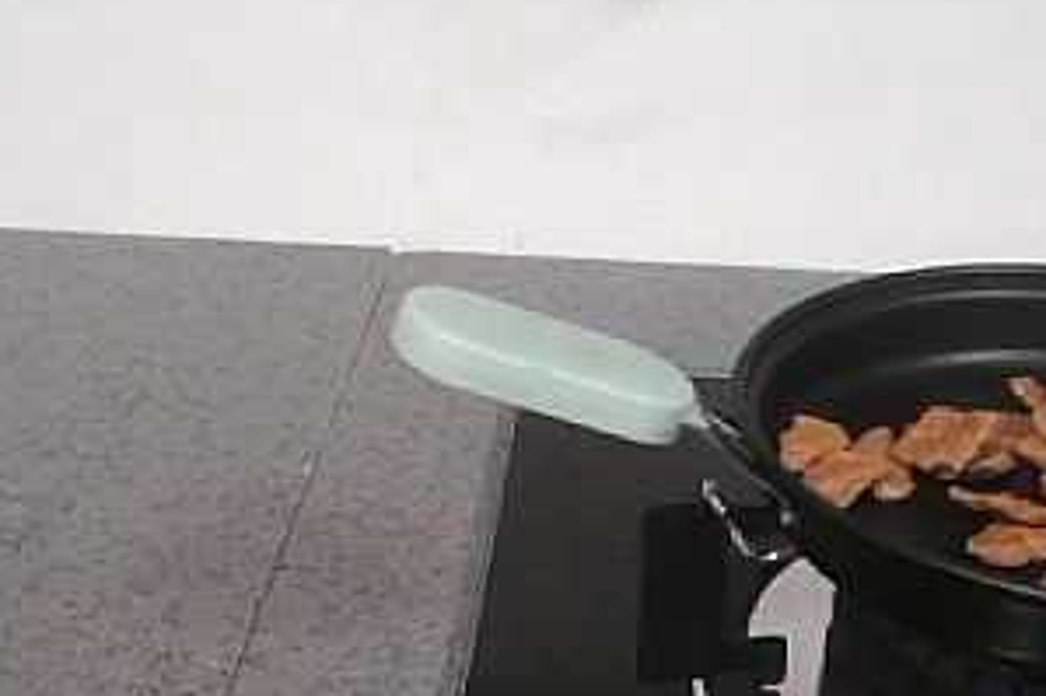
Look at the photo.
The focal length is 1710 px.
From the camera's viewpoint, the farther of the pale green handle and the black frying pan is the black frying pan.
End to end, the pale green handle spans about 7 cm.
